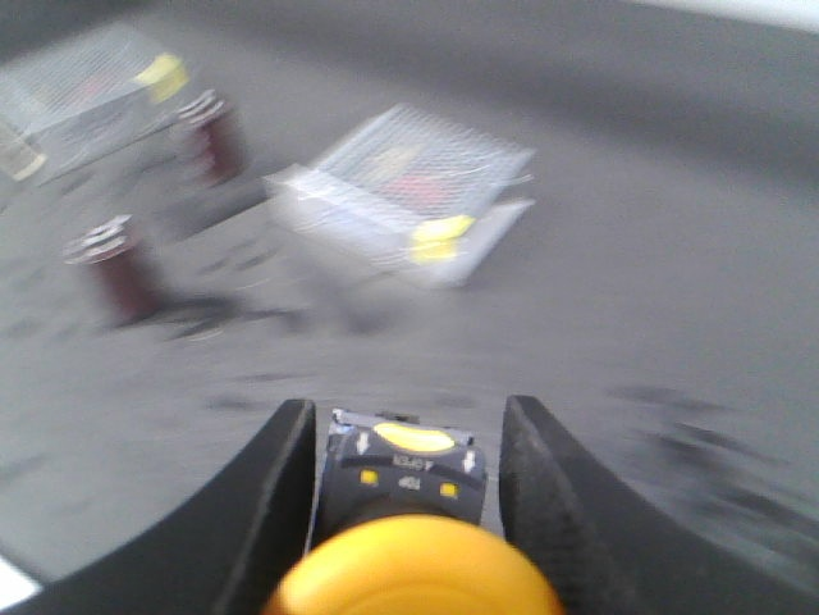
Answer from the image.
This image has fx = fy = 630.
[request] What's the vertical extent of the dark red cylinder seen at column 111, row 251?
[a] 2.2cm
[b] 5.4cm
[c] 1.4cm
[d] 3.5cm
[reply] [b] 5.4cm
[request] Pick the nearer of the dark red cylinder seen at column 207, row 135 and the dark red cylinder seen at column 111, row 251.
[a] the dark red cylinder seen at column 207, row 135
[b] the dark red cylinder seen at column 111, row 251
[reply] [b] the dark red cylinder seen at column 111, row 251
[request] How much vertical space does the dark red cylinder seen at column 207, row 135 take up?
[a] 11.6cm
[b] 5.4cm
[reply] [b] 5.4cm
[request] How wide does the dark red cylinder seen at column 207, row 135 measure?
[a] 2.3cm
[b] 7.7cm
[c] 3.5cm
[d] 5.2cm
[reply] [d] 5.2cm
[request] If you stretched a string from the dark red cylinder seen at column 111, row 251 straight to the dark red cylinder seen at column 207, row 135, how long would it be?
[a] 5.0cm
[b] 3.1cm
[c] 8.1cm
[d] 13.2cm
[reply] [d] 13.2cm
